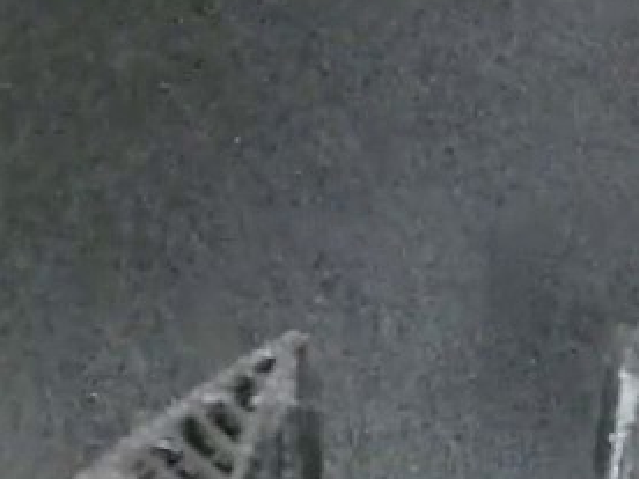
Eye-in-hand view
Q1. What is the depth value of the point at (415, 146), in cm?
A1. Approx. 17.1 cm.

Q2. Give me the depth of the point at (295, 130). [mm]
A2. Approx. 175 mm.

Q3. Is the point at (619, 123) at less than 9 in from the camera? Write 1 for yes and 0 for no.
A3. 1

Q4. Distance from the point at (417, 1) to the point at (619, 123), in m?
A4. Approx. 0.039 m.

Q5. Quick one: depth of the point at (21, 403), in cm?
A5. Approx. 17.2 cm.

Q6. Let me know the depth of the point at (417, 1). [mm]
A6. Approx. 176 mm.

